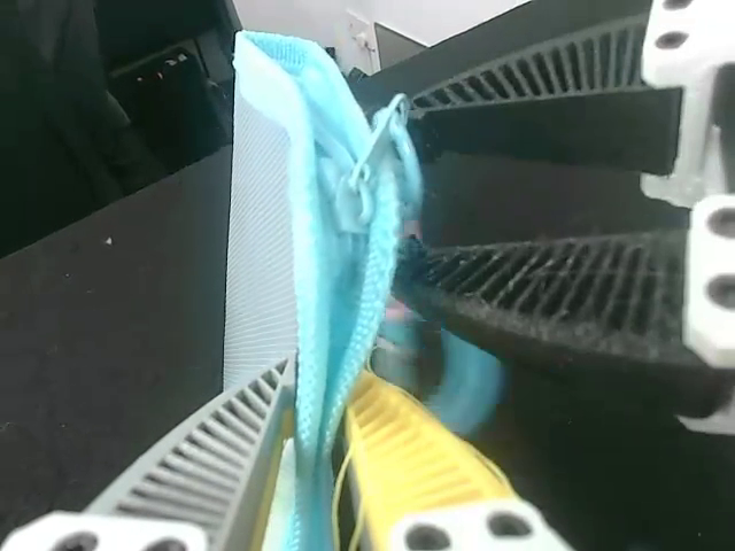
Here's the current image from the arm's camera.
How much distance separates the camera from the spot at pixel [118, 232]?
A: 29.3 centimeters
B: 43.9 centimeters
B
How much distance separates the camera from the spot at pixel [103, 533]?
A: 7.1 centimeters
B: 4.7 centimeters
A
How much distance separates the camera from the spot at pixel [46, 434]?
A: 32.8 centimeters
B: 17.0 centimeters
A
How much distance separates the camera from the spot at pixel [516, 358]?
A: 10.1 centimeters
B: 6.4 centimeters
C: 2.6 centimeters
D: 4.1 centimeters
A
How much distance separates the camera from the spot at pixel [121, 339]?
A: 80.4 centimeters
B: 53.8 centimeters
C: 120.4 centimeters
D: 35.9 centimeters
D
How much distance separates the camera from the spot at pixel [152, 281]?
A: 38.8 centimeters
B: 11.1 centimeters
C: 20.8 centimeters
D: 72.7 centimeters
A
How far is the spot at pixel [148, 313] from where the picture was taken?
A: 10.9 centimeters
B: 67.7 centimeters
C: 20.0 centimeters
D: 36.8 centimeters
D
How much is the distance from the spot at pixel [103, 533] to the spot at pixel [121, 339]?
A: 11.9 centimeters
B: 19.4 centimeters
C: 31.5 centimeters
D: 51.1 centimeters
C
